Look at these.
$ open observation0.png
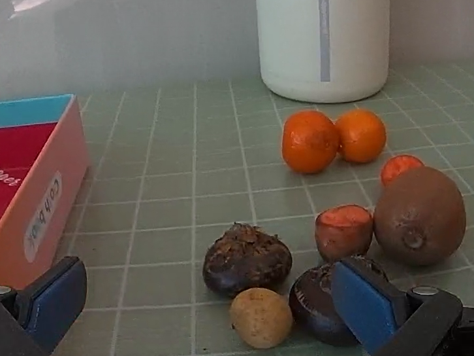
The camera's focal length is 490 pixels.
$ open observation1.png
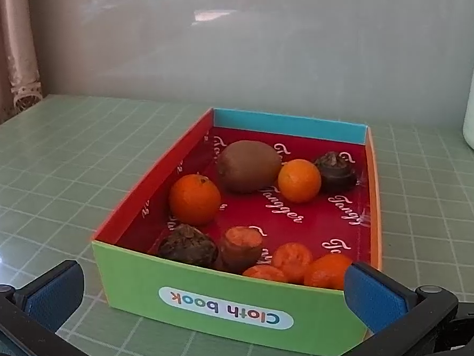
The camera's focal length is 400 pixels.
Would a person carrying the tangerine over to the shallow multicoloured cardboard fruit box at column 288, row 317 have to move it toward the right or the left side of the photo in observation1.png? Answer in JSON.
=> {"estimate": "right"}
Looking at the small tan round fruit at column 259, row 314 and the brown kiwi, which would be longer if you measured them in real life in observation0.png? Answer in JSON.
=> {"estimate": "brown kiwi"}
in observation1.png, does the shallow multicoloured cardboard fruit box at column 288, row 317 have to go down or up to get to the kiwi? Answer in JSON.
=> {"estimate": "up"}
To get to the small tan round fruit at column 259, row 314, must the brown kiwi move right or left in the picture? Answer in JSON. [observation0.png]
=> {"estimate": "left"}
